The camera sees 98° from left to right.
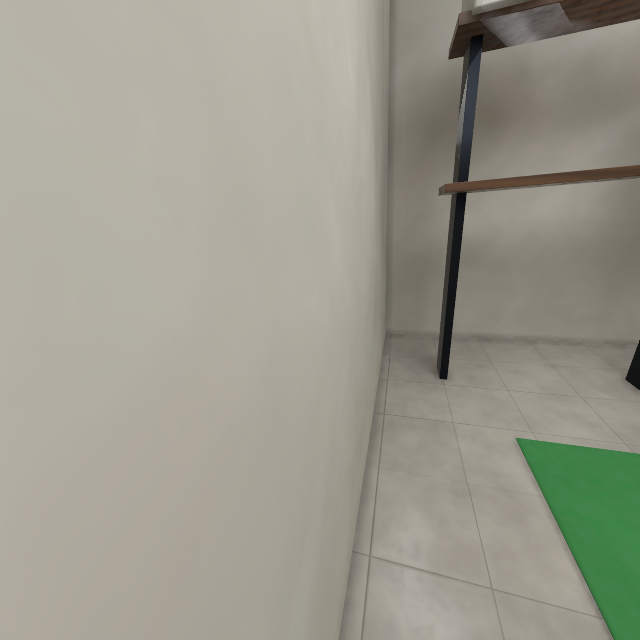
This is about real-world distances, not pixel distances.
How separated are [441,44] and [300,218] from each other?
1939mm

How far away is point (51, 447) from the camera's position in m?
0.093

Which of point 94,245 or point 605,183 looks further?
point 605,183

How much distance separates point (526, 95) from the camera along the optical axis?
147.3 centimetres

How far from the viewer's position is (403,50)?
1.544 m

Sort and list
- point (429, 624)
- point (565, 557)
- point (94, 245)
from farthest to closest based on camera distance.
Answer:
point (565, 557) > point (429, 624) > point (94, 245)

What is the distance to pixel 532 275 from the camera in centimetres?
175.8

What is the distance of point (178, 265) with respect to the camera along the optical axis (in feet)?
0.467

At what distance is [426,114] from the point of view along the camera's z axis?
63.65 inches

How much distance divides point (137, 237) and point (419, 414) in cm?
137.3

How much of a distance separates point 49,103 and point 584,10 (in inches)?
63.52

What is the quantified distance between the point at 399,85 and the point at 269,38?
1851mm

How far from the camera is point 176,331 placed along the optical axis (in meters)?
0.143

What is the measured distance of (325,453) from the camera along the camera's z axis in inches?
17.80

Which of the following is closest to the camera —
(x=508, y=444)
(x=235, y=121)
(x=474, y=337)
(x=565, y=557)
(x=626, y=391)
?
(x=235, y=121)

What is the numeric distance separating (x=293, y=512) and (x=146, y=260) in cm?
31.8

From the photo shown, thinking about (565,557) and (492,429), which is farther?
(492,429)

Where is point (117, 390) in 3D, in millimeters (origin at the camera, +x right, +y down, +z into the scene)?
(-83, 29, 114)

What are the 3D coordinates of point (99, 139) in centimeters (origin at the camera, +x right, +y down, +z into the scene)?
(-8.3, -6.8, 10.4)

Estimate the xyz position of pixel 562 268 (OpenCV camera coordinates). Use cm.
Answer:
(149.5, -31.8, 170.2)

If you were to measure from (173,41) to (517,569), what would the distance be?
1140 mm

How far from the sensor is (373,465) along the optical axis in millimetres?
1045

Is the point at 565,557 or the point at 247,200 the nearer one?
the point at 247,200
